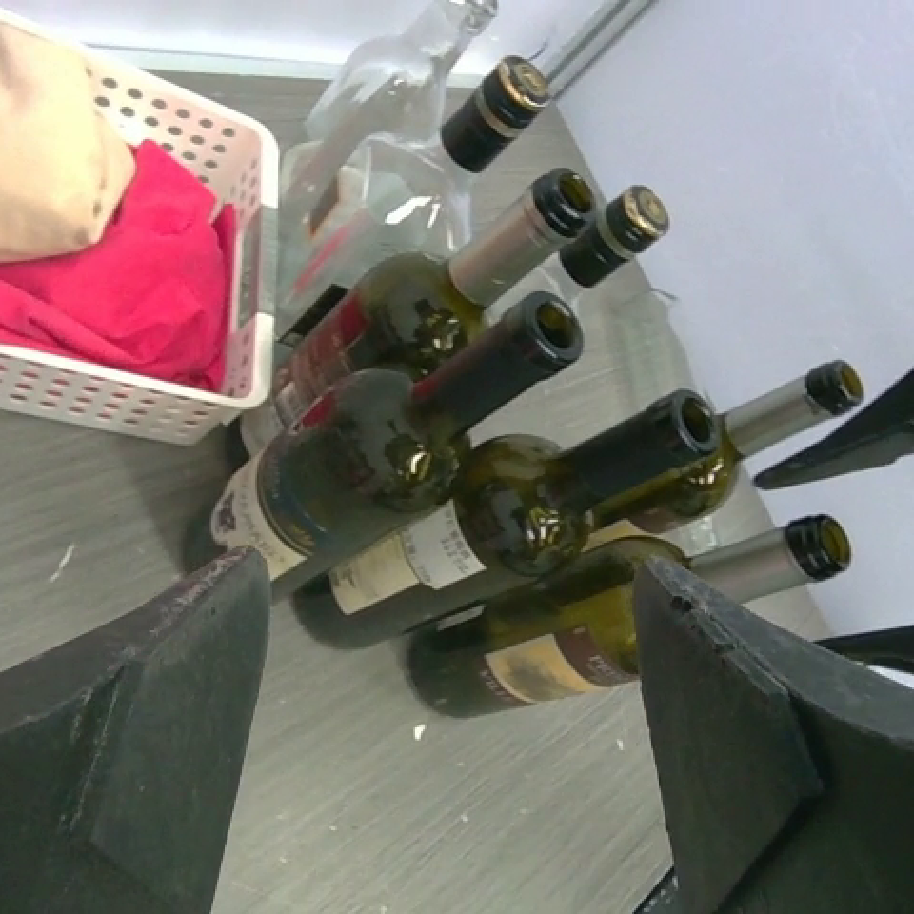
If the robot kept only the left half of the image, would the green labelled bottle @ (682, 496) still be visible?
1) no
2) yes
1
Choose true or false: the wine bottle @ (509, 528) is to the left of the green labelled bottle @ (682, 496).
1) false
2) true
2
